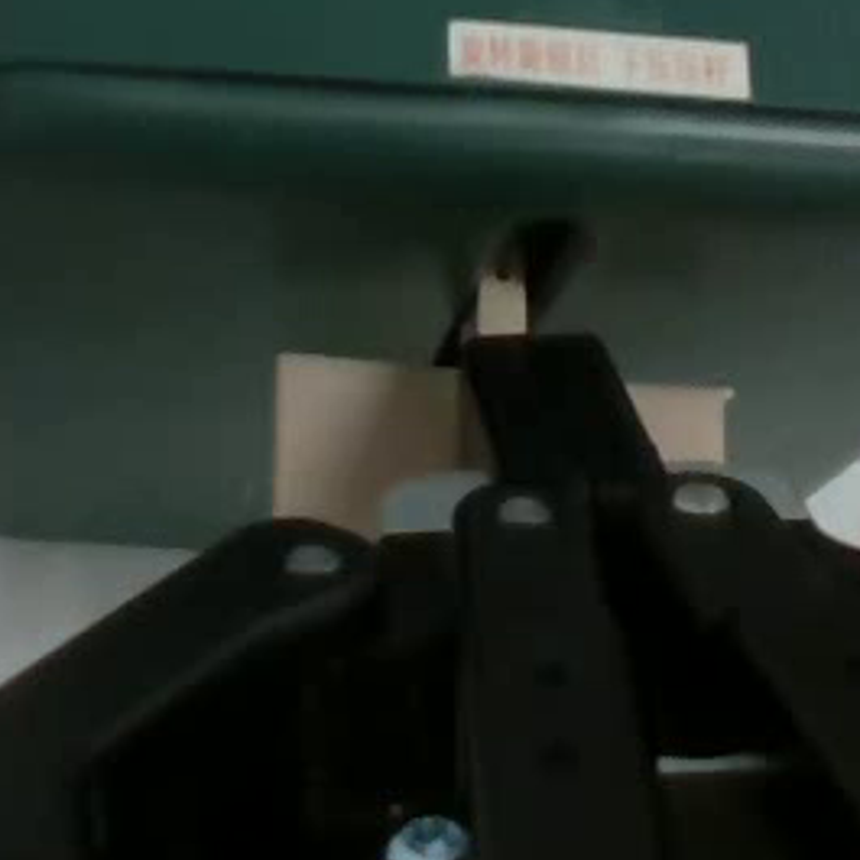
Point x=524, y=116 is 6 inches above the tabletop.
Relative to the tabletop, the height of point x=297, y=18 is 6 inches.
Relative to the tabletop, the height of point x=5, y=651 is 0 inches.
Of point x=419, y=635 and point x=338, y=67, point x=419, y=635 is higher.
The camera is 12 inches above the tabletop.
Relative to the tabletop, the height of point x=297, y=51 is 6 inches.
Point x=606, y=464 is 7 inches above the tabletop.
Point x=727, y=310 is 5 inches above the tabletop.
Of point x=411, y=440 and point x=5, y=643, point x=5, y=643 is lower.
